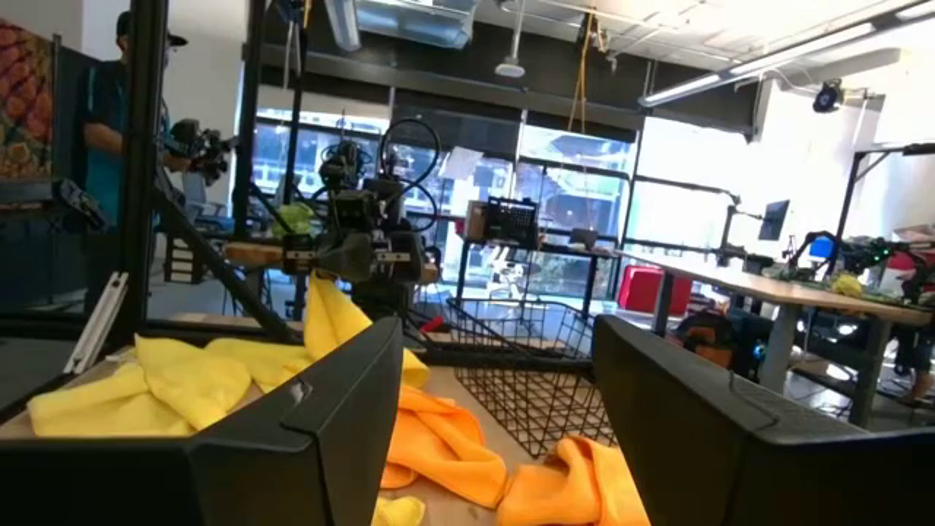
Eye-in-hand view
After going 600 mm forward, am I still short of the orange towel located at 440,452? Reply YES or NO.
NO.
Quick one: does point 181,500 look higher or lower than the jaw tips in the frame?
Lower.
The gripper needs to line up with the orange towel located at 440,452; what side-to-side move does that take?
3.8 cm left.
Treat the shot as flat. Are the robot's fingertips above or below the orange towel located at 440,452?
Above.
